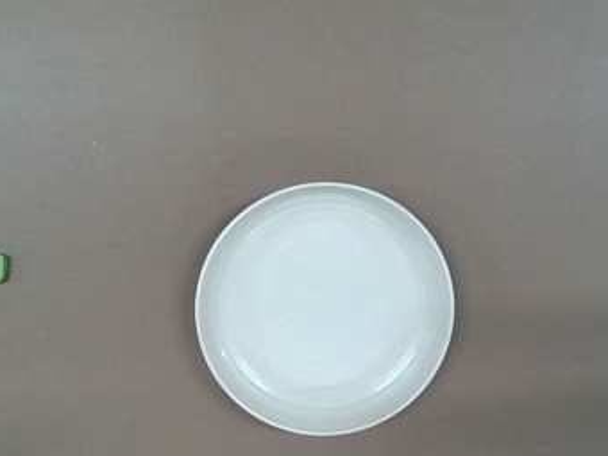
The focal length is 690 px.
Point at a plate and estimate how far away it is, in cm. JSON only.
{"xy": [324, 294], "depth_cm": 54.6}
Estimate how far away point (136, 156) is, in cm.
52.9
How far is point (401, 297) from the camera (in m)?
0.55
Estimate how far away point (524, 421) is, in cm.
57.2
